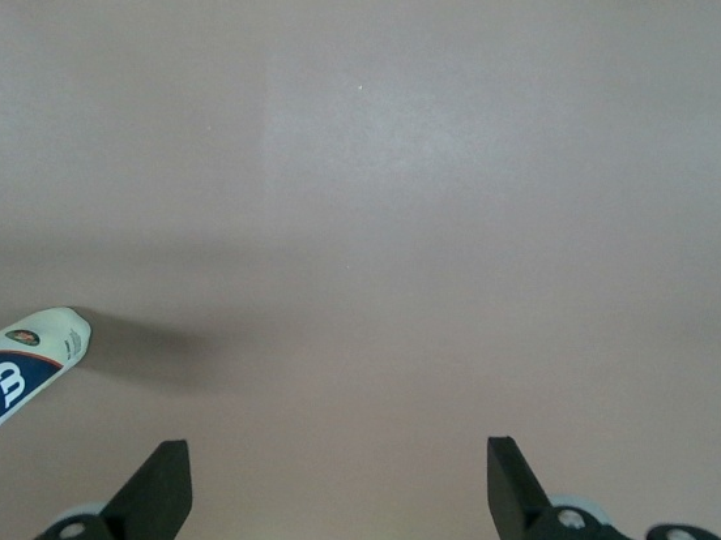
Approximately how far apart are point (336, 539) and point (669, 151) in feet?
2.275

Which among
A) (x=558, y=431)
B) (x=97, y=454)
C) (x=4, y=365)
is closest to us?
(x=4, y=365)

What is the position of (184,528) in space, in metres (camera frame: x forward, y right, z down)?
(0.674, -0.232, 0.343)

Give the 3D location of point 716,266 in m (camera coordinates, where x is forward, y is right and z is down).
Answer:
(0.691, 0.500, -0.005)

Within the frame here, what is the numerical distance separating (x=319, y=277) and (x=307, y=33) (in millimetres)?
291

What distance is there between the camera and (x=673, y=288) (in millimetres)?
690

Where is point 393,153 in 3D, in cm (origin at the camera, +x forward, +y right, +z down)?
(61.9, 4.1, -14.4)

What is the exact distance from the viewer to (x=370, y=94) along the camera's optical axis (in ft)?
1.984

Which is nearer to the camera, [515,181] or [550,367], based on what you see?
[515,181]

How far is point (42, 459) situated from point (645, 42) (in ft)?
3.048

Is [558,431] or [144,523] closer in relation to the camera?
[144,523]

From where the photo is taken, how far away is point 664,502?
2.457 ft

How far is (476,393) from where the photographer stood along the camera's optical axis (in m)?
0.686

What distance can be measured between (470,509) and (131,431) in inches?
18.61

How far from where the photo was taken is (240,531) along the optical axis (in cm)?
68.3

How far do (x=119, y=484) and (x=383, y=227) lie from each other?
0.472 meters

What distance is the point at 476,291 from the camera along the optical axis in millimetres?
661

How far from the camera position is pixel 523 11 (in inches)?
23.86

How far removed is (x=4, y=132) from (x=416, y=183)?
47.6 centimetres

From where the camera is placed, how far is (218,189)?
60.6 centimetres

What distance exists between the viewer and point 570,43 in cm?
61.8

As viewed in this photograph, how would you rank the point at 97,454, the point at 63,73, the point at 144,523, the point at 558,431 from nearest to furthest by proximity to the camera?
the point at 144,523, the point at 63,73, the point at 97,454, the point at 558,431
